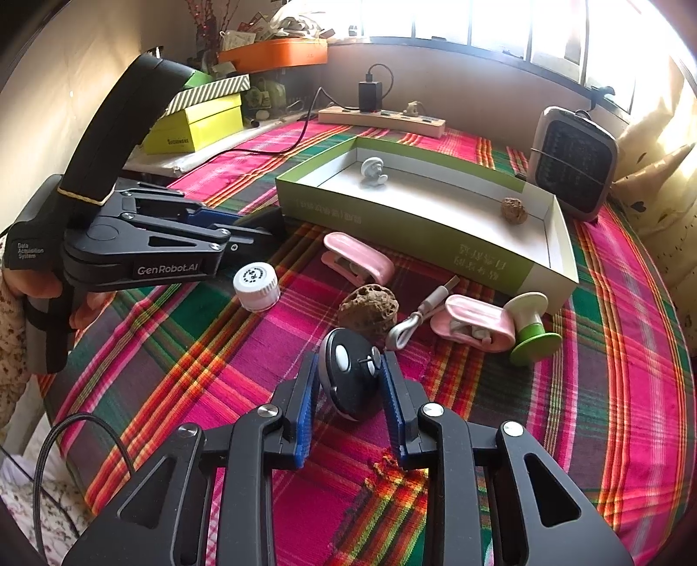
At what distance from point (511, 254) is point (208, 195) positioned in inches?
12.15

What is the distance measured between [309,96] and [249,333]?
70.2 centimetres

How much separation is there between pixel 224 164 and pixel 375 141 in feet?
0.74

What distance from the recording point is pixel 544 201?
21.7 centimetres

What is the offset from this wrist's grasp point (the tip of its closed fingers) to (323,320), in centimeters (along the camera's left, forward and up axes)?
(1.5, 2.8, 2.0)

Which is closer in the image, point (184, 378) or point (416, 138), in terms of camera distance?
point (184, 378)

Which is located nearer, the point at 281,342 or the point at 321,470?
the point at 321,470

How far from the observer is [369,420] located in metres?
0.12

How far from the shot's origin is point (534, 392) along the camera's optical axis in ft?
0.39

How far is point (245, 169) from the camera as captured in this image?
1.035 feet

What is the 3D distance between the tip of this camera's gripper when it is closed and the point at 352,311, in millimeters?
28

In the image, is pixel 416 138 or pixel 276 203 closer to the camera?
pixel 276 203

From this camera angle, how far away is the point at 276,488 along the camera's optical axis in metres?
0.10

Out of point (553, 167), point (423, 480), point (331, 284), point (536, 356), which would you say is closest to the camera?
point (423, 480)

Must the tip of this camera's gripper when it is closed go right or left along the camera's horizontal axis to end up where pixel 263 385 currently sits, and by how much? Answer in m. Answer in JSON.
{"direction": "left", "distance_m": 0.044}

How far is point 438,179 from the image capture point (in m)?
0.27

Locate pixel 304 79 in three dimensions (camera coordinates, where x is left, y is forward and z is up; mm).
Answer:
(110, 529, 554)

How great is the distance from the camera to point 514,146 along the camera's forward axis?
0.46 m

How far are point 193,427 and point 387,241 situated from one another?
0.17 metres

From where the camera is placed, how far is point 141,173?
46.2 cm

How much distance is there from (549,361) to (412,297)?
104 mm

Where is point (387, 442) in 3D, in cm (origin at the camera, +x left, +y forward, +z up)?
(-1.9, 11.0, -7.0)

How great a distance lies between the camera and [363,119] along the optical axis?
44.6 centimetres

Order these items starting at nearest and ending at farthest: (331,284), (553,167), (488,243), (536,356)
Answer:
(536,356) < (488,243) < (331,284) < (553,167)

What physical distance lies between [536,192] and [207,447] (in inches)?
12.82

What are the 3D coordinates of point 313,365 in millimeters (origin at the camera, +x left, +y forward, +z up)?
(14, 109, -31)

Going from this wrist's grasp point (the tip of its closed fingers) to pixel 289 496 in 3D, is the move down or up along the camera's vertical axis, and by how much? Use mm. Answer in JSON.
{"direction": "down", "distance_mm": 55}
